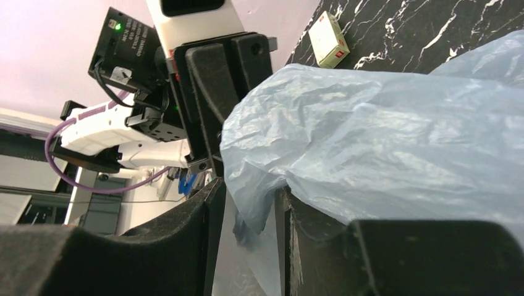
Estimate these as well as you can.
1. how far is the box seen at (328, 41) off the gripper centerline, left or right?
13.7 centimetres right
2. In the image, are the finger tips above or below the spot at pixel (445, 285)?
Above
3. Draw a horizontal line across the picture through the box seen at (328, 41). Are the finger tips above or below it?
Below
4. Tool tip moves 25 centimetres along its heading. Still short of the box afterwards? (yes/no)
Yes
